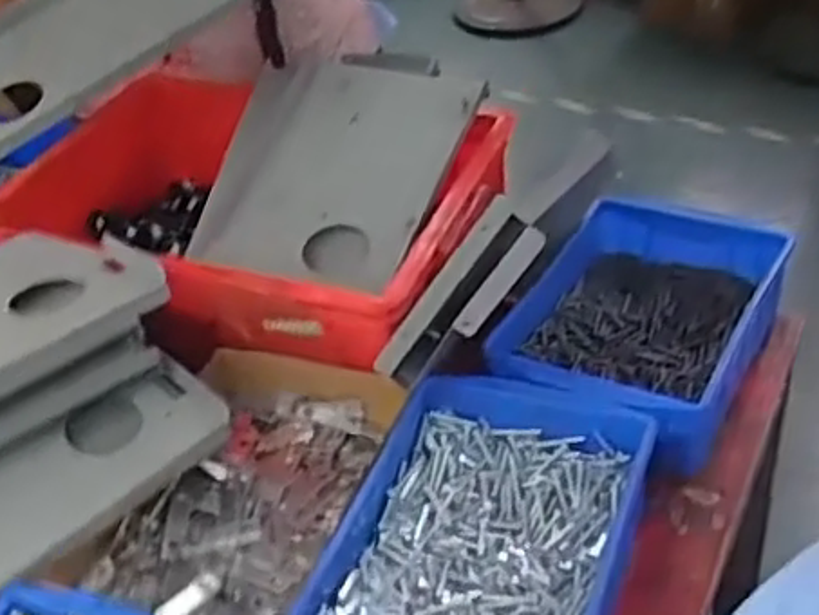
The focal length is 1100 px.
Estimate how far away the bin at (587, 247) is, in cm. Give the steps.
Edges: (778, 230), (664, 469)
True span ≈ 21.3 cm
Span in the image = √((778 - 664)² + (469 - 230)²) = 265 px
Distance from the camera = focal length × true span / span in the image = 1100 × 21.3 / 265 = 88.4 cm
